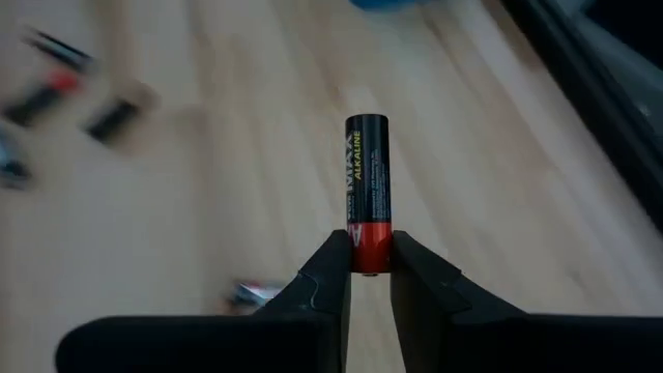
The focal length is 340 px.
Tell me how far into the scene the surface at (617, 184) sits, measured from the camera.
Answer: Roughly 8.4 inches.
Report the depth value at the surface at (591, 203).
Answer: Close to 8.2 inches.
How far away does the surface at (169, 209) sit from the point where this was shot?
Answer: About 8.2 inches.
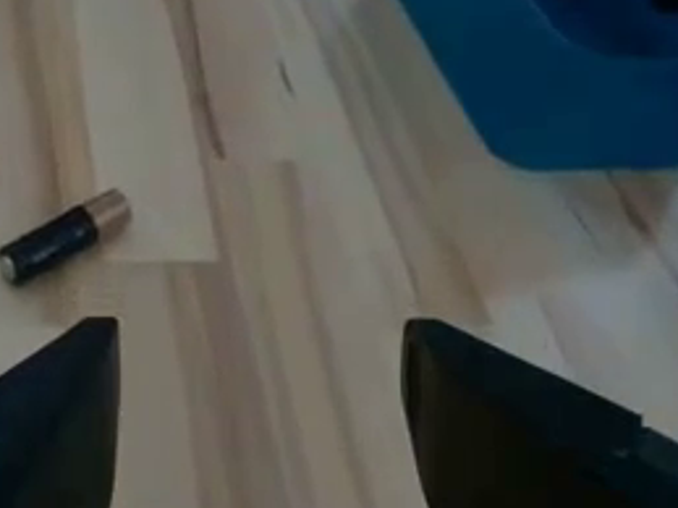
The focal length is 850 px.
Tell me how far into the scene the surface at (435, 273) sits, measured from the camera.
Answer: Roughly 12.8 inches.
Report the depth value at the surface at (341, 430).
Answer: Close to 10.6 inches.
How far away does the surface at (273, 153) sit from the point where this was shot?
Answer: About 13.4 inches.
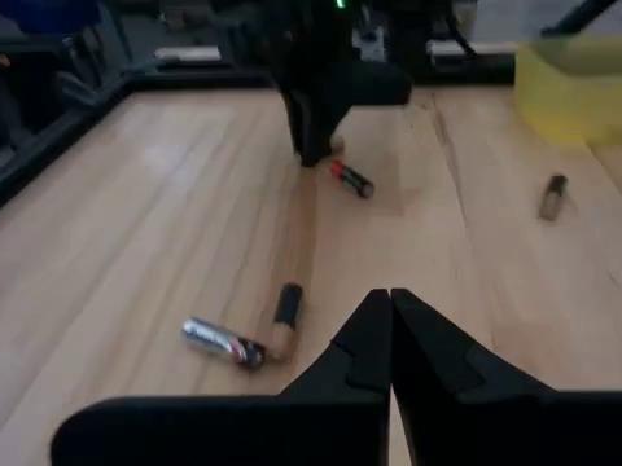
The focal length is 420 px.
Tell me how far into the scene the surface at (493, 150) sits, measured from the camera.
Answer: Roughly 15.4 inches.
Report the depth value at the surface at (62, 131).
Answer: Close to 18.2 inches.
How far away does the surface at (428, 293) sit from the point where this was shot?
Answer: About 10.4 inches.
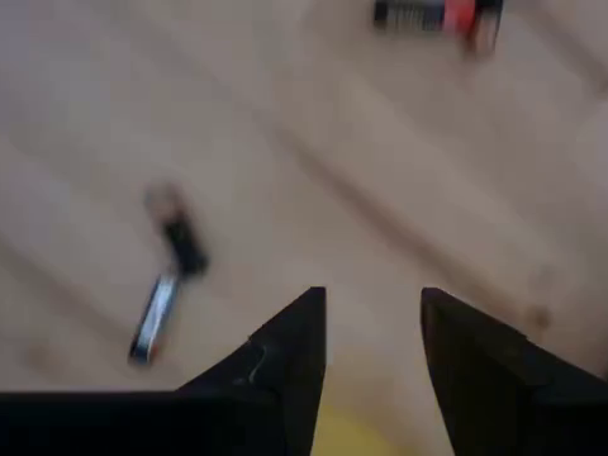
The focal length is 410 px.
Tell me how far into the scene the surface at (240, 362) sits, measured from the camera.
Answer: Roughly 2.6 inches.
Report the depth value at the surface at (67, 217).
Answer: Close to 8.7 inches.
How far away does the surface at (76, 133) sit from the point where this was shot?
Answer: About 8.5 inches.
